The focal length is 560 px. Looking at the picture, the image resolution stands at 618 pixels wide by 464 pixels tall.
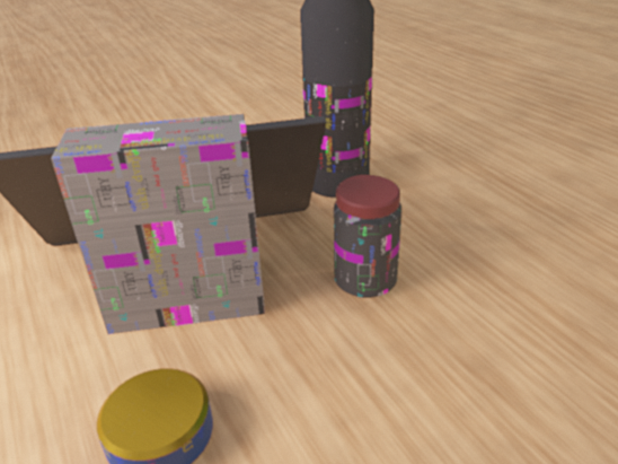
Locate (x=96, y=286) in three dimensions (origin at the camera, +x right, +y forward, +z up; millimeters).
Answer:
(-194, 521, -49)

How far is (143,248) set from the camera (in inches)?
19.90

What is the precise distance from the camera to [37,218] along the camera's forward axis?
0.610 meters

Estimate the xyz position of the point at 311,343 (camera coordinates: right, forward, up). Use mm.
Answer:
(3, 537, -106)

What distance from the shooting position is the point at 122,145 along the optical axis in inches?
18.10

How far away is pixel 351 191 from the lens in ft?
1.779

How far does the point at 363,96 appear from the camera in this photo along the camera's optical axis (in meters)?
0.682

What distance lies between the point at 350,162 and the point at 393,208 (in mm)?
206

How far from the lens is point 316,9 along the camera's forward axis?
0.625 meters

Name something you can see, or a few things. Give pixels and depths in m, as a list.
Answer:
- box (164, 219): 0.492 m
- jar (367, 235): 0.534 m
- can (155, 425): 0.427 m

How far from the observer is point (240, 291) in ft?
1.804

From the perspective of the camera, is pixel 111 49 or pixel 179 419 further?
pixel 111 49

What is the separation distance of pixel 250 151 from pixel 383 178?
13.7 cm

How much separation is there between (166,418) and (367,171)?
0.433 meters

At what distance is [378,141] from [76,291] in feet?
1.638

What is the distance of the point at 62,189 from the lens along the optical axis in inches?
18.17

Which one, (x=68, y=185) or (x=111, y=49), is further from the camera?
(x=111, y=49)

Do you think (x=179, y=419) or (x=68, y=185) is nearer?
(x=179, y=419)
